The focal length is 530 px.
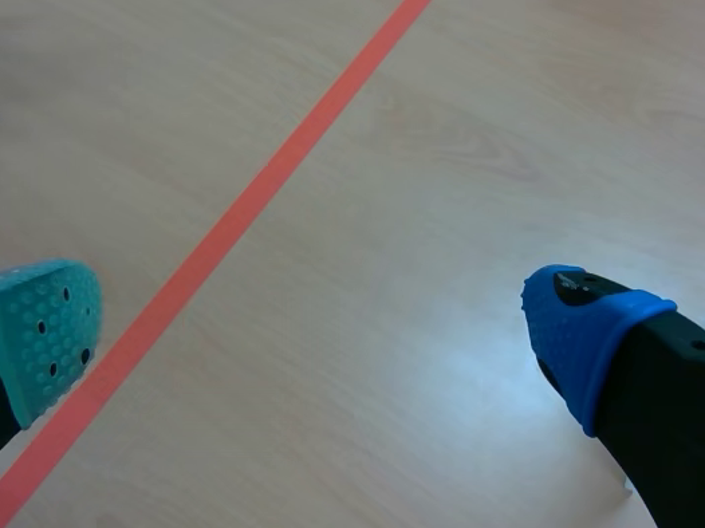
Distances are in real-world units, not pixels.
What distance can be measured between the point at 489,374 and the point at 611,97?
10.05 inches

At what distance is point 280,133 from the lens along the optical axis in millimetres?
393

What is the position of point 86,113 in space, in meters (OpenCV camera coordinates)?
(-0.202, -0.115, 0.401)

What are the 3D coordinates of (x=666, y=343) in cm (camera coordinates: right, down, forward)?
(4.5, 1.1, 7.3)

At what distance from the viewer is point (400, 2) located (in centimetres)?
45.9

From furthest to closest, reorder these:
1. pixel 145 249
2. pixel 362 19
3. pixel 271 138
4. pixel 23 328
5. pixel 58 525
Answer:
pixel 362 19 → pixel 271 138 → pixel 145 249 → pixel 58 525 → pixel 23 328

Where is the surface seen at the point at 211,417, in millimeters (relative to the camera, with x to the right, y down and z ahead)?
(-82, 89, 304)

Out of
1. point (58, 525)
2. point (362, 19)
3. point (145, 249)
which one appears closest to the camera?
point (58, 525)

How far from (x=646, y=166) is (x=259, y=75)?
1.003ft

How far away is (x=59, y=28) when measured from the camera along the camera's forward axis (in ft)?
1.446

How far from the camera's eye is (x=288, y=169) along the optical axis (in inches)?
14.93

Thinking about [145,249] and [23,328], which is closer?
[23,328]

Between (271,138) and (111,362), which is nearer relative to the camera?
(111,362)

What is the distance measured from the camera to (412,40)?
17.25 inches

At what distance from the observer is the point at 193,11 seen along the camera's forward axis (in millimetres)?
451

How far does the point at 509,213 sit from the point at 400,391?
0.149 m

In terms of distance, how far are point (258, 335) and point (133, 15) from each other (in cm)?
31.2

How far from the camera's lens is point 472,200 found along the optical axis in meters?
0.371

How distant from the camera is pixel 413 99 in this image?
0.410 m

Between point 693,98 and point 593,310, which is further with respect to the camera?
point 693,98

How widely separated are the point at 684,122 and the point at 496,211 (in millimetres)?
180

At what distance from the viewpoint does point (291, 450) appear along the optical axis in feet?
0.972
